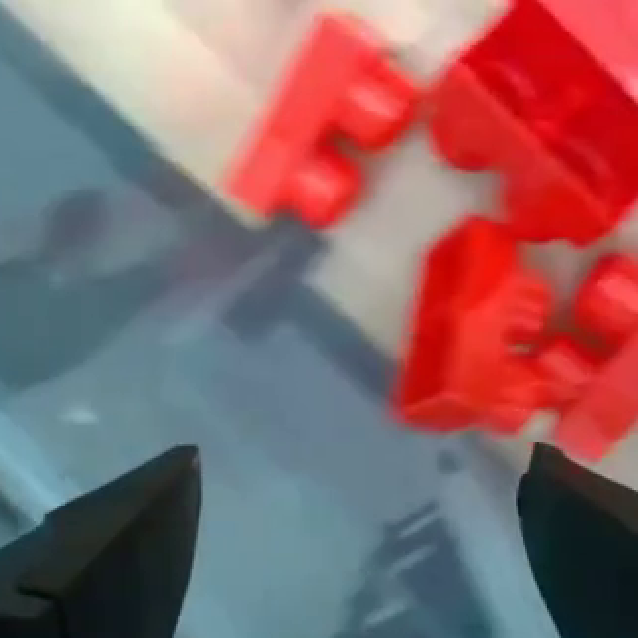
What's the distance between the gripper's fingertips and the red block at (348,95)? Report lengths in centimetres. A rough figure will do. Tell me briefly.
The gap from the gripper tips to the red block at (348,95) is around 13 centimetres.
